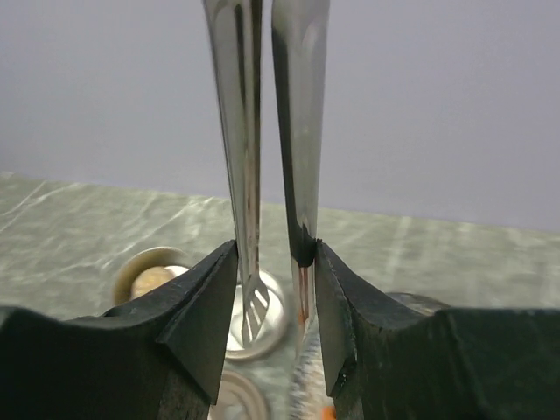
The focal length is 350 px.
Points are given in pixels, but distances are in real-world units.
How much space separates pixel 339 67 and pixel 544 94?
22.0cm

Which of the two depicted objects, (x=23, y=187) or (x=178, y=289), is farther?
(x=23, y=187)

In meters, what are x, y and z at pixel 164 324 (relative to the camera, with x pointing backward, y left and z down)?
(-0.068, 0.024, 0.023)

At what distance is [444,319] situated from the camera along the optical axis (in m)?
0.033

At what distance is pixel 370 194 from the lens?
0.536m

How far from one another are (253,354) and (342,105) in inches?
12.75

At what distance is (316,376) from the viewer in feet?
1.326

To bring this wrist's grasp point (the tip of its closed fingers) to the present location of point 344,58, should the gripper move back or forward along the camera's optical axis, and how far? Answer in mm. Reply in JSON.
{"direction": "forward", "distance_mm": 222}

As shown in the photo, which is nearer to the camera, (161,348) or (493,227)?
(161,348)

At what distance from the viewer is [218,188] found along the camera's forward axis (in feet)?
1.926

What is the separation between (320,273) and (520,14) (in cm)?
33.8

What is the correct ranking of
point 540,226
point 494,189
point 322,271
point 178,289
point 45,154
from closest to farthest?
1. point 178,289
2. point 322,271
3. point 494,189
4. point 540,226
5. point 45,154

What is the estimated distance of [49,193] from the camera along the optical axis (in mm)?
623

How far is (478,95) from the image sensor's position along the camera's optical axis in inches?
14.86

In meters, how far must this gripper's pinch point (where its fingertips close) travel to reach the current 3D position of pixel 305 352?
0.312

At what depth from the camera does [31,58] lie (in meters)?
0.447

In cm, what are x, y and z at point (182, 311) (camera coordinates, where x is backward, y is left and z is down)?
(-7.8, 2.4, 2.3)

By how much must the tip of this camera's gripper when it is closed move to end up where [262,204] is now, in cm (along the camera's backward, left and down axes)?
(-43.3, 3.4, -2.5)

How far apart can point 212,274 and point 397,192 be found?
459 mm

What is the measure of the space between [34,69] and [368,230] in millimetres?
526

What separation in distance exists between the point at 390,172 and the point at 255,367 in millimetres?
319

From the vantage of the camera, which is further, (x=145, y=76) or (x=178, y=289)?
(x=145, y=76)

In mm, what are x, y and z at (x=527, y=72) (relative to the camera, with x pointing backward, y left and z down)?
(-347, -246, -139)

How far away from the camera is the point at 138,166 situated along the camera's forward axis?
0.580 metres

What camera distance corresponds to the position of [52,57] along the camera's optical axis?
0.440 metres

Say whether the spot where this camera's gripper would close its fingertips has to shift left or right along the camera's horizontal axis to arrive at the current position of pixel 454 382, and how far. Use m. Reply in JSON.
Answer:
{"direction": "right", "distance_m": 0.021}

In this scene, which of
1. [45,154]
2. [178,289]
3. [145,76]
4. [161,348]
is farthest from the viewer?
[45,154]
